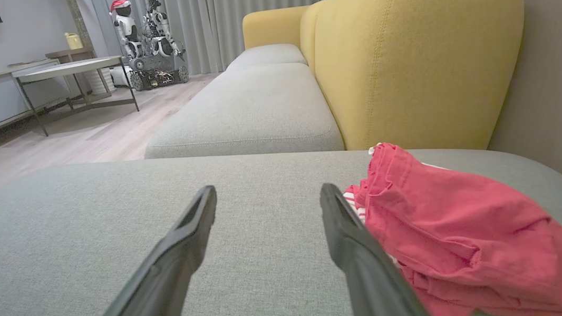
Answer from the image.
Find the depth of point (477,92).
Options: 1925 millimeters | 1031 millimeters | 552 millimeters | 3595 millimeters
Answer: 552 millimeters
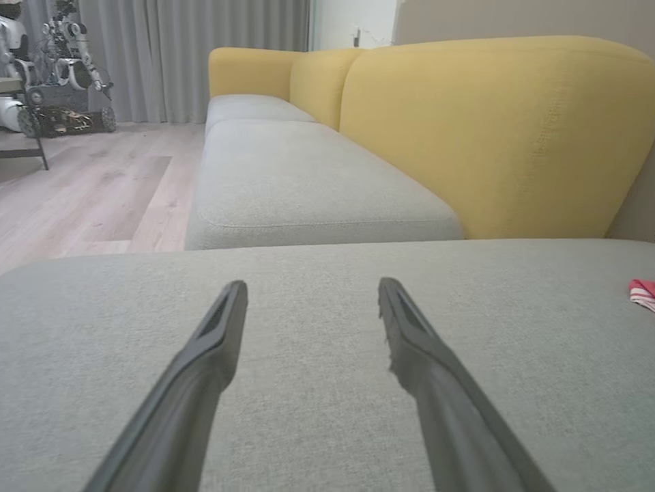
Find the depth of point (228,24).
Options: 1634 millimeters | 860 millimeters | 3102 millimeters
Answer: 3102 millimeters
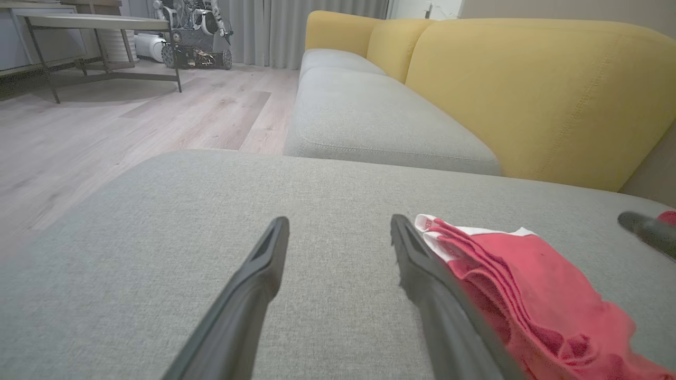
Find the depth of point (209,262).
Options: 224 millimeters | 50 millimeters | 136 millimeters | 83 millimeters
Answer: 224 millimeters
